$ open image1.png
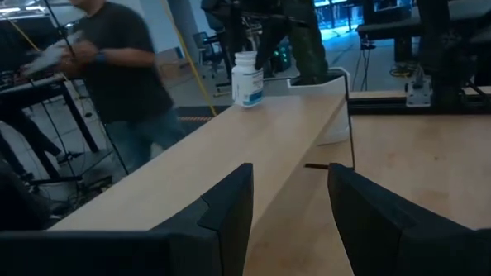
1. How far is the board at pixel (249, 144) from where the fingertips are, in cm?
22.6 cm.
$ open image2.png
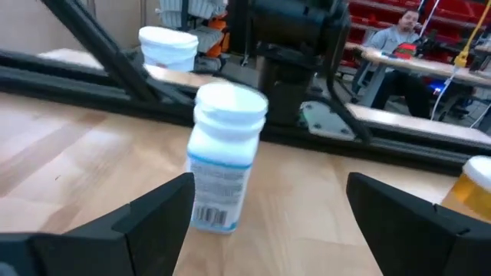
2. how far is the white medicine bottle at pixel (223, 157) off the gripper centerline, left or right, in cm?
Left by 2.3 cm.
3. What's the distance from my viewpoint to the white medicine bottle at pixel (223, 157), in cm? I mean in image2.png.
12.6 cm.
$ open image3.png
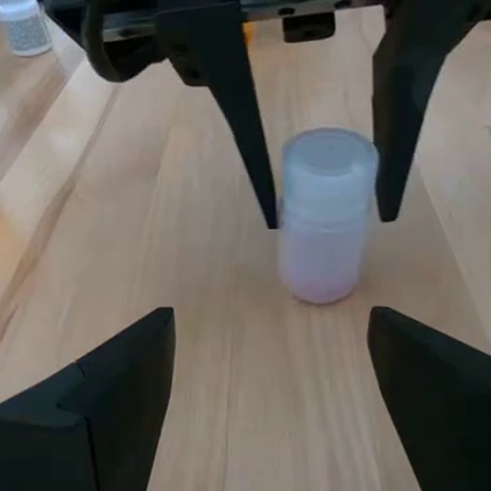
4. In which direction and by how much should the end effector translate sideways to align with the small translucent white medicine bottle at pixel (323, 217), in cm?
Right by 2.1 cm.
